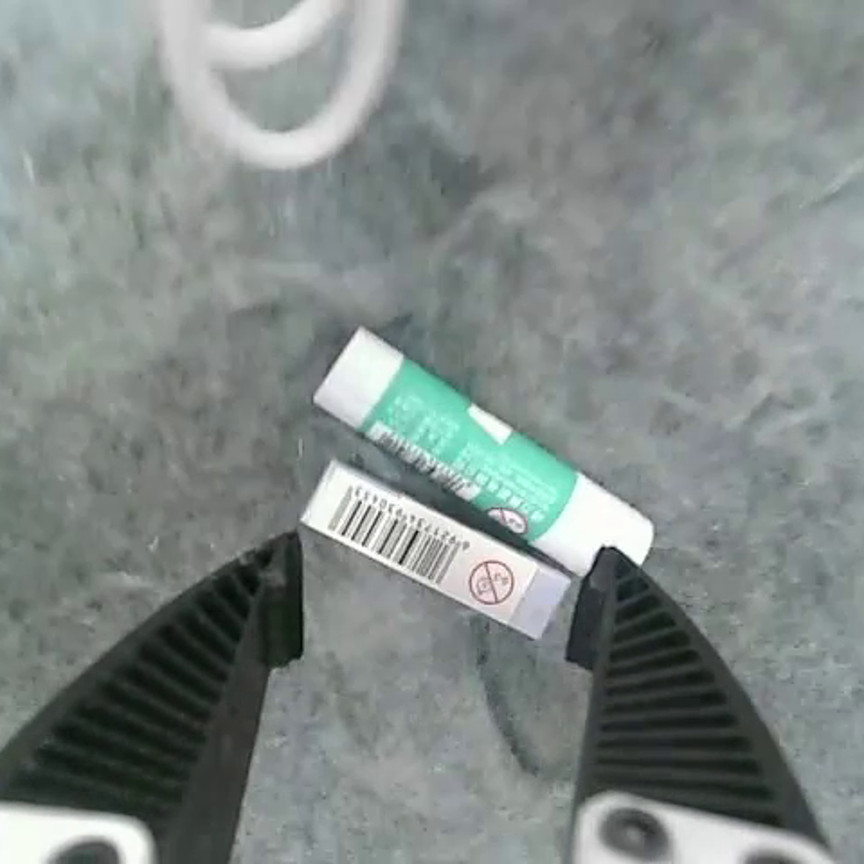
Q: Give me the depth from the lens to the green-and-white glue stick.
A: approximately 6.9 inches
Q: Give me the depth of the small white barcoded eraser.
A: approximately 6.9 inches
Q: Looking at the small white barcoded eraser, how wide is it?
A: approximately 0.6 inches
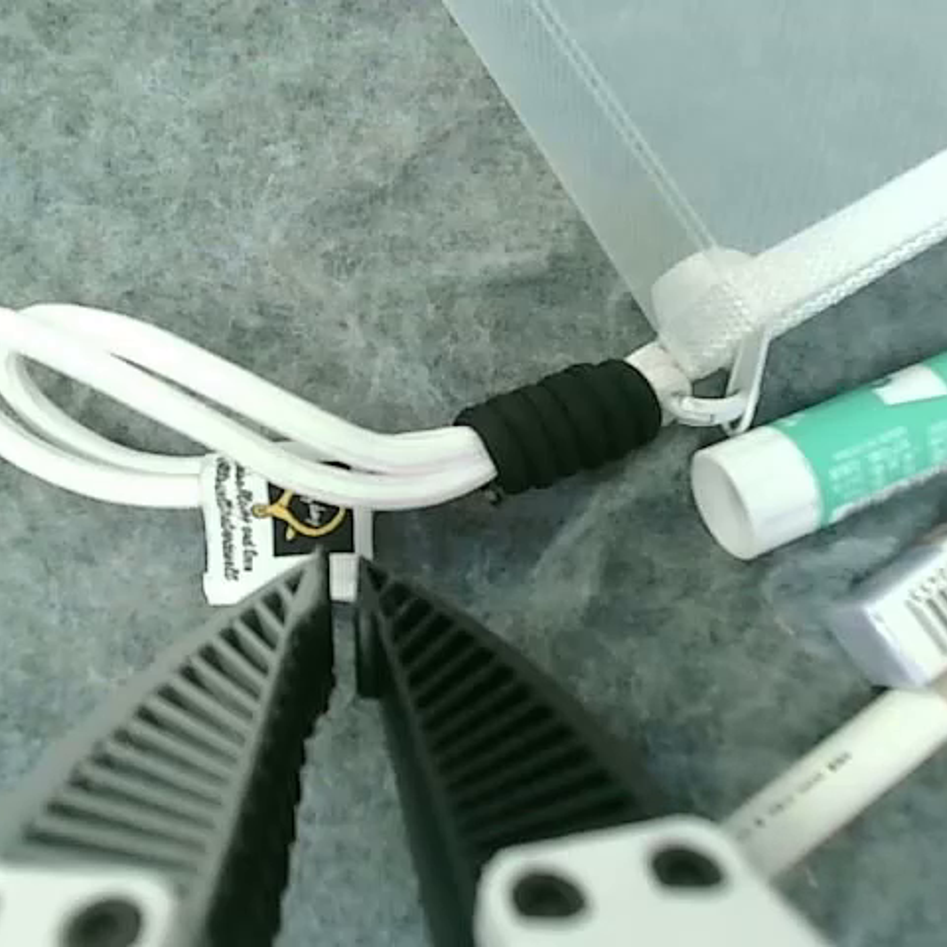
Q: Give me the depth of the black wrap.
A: approximately 6.1 inches
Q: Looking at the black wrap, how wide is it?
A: approximately 0.7 inches
